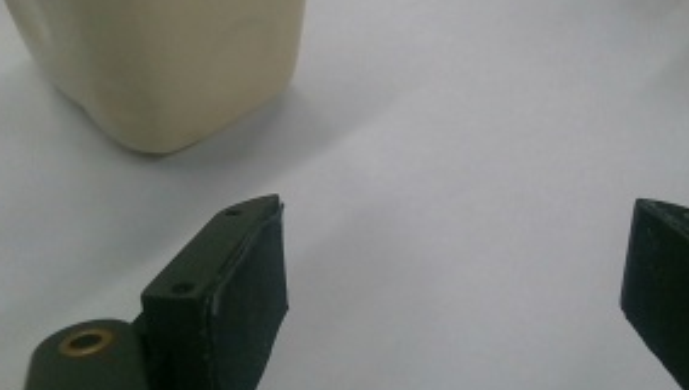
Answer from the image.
[request] distance camera the spot at pixel x=23, y=257
Use inches.
[reply] About 7.1 inches.
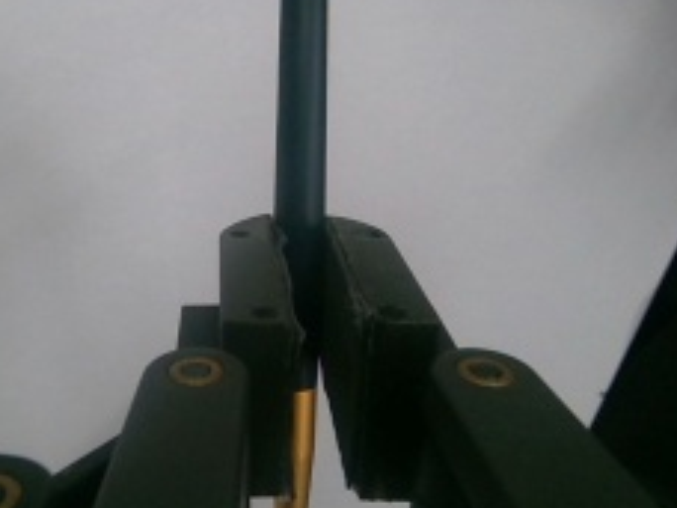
[request] distance camera the spot at pixel x=105, y=224
Use inches.
[reply] About 6.5 inches.
